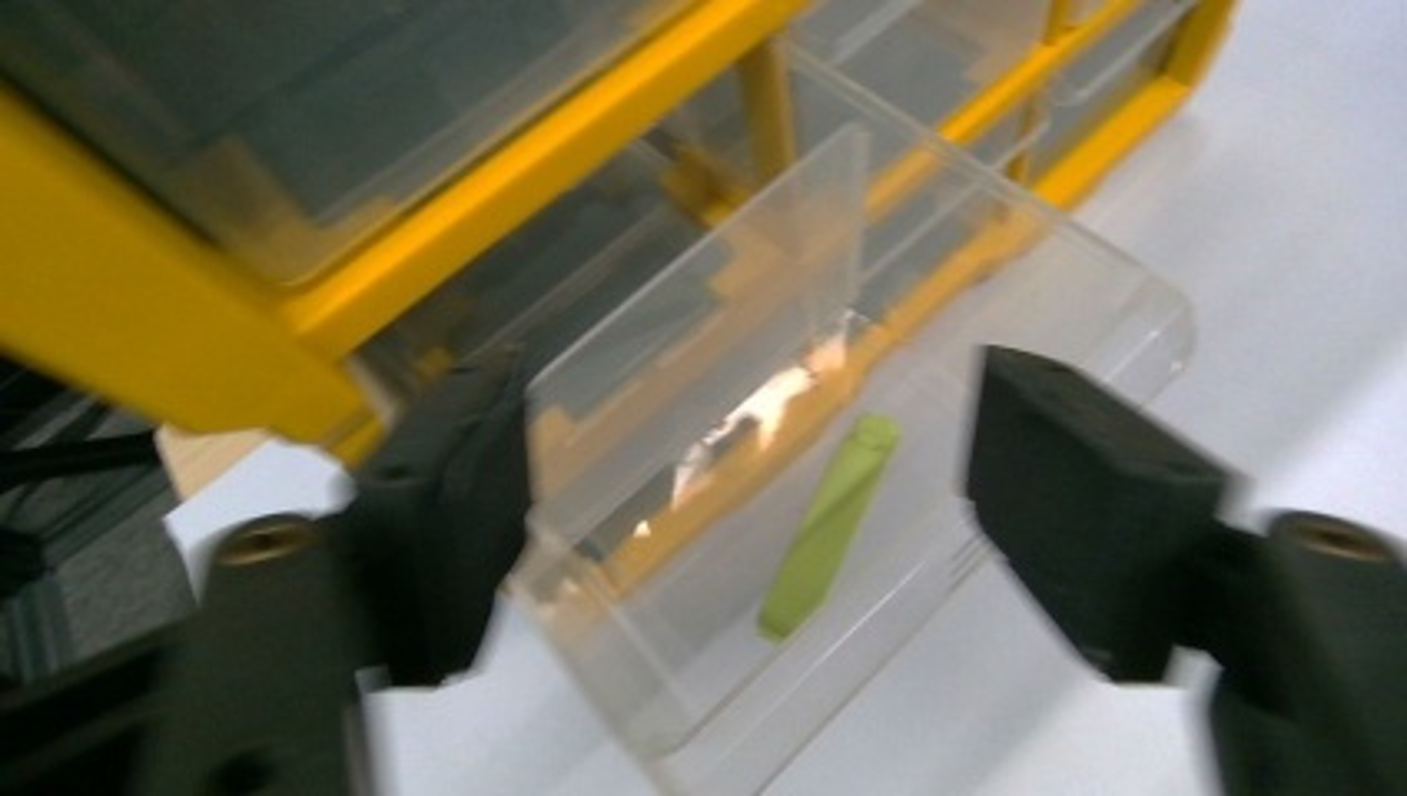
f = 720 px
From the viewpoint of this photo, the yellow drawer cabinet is 10.2 centimetres away.
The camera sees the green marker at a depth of 31.9 centimetres.
